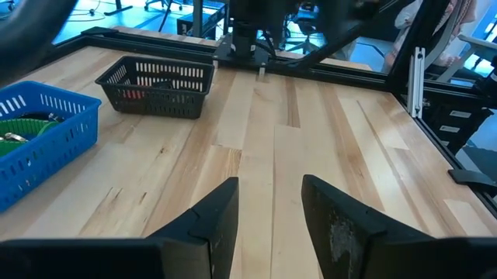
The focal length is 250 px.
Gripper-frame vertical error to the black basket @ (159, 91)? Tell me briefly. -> Around 0.2 cm up, I think.
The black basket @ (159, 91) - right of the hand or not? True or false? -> False.
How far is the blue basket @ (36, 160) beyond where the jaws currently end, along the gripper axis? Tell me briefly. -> About 12.2 cm, forward only.
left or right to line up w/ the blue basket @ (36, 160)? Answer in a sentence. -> Pretty sure it's left.
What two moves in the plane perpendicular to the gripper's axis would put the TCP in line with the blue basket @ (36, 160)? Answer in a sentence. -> Shift 21.6 cm left and 4.3 cm down.
